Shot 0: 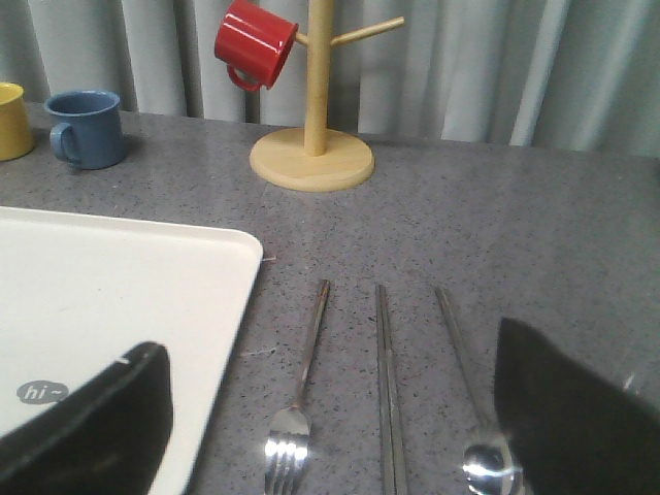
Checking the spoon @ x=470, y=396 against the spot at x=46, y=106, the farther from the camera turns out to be the spot at x=46, y=106.
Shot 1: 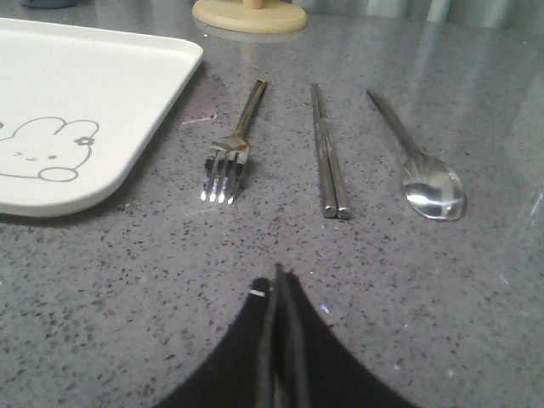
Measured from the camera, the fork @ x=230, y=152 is 23.2 centimetres away.
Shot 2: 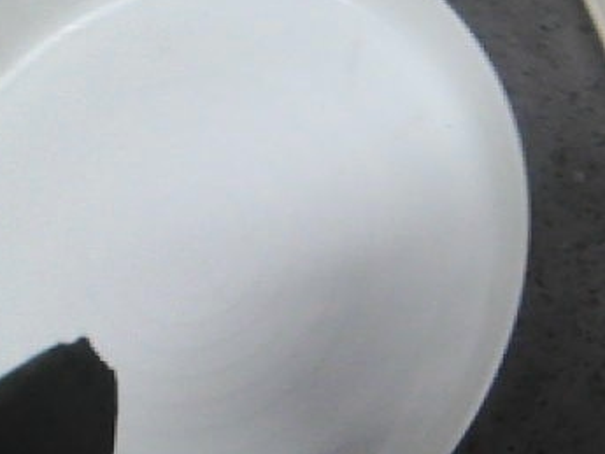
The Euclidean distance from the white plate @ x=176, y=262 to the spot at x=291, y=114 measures 5.3 centimetres.
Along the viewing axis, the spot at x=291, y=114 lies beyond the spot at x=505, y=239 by 3.7 centimetres.
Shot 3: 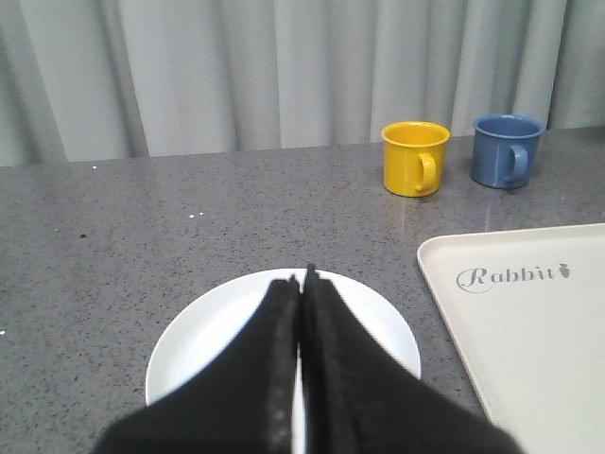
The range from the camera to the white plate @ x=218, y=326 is 37.0 centimetres.
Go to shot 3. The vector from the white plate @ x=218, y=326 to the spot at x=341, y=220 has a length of 19.3 centimetres.
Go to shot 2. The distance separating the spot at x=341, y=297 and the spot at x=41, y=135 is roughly 10.4 centimetres.
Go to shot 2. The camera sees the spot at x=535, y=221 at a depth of 22.4 centimetres.
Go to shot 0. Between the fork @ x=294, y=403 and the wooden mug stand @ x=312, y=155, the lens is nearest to the fork.
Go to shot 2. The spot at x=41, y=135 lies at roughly 26.4 centimetres from the camera.
